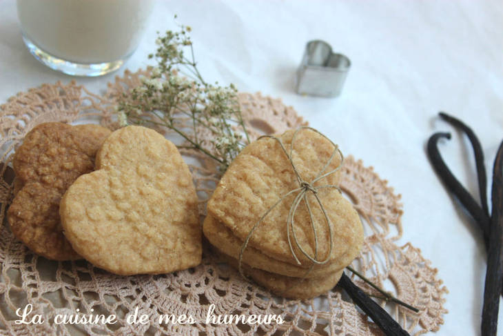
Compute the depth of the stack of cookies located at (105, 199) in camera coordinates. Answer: In this image, the depth of the stack of cookies located at (105, 199) is roughly 27.6 cm.
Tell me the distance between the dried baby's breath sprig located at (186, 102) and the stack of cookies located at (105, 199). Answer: Measured in 3D, the distance from the dried baby's breath sprig located at (186, 102) to the stack of cookies located at (105, 199) is 7.9 cm.
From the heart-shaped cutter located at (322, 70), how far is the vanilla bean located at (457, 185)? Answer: Measured in 3D, the distance from the heart-shaped cutter located at (322, 70) to the vanilla bean located at (457, 185) is 9.9 cm.
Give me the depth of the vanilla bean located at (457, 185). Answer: From the viewpoint of this photo, the vanilla bean located at (457, 185) is 37.4 cm away.
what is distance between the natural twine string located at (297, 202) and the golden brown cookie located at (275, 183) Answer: The straight-line distance between the natural twine string located at (297, 202) and the golden brown cookie located at (275, 183) is 1.5 cm.
